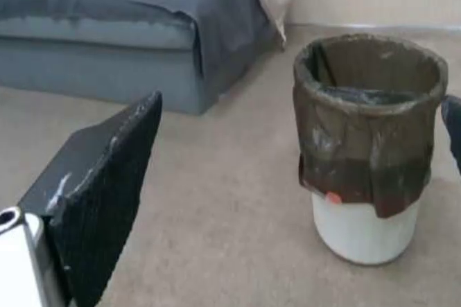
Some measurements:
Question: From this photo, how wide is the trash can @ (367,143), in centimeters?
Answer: Approximately 21.1 cm.

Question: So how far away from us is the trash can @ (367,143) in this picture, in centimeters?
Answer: Approximately 49.7 cm.

